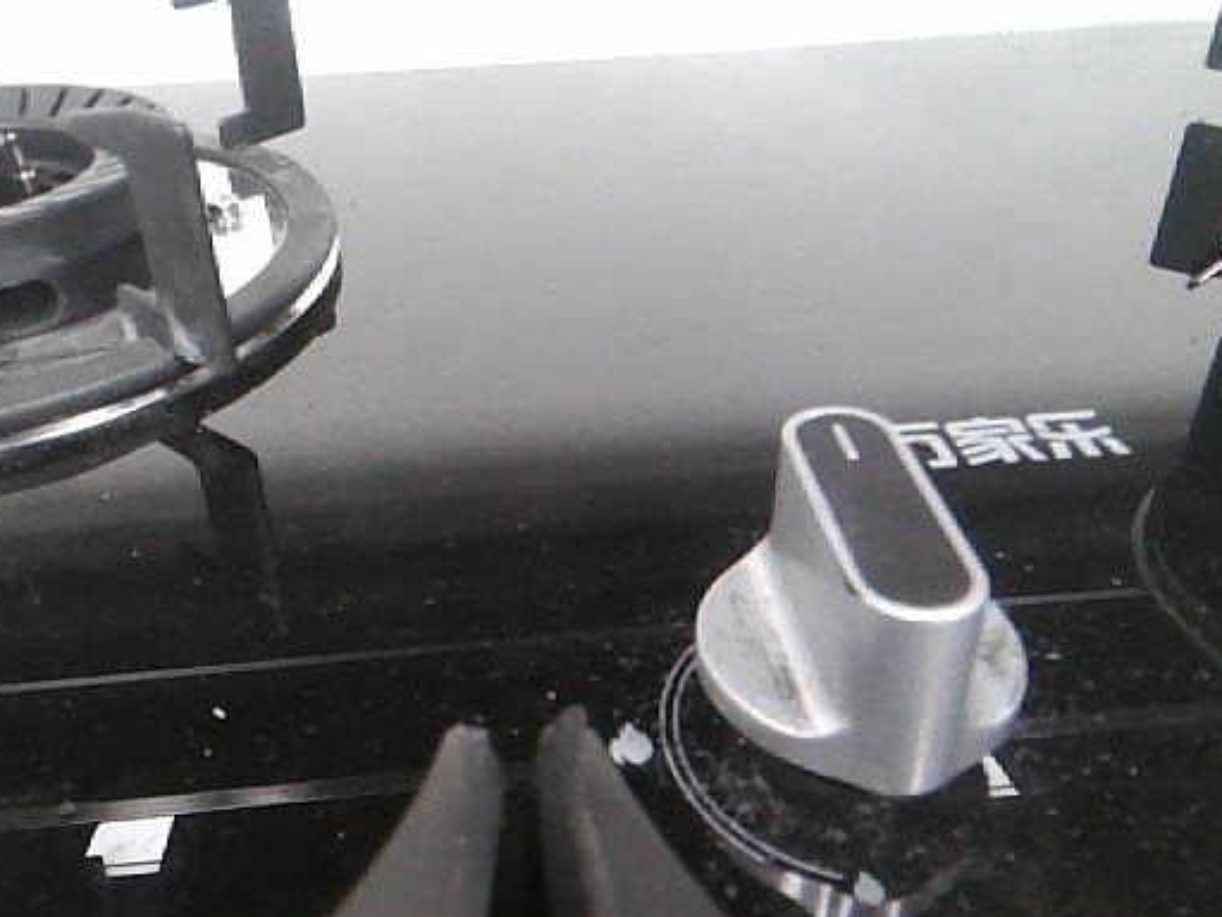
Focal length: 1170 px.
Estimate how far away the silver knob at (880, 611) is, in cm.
15.1
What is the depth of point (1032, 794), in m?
0.16
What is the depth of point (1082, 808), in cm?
16.2
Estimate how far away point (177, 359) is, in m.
0.26
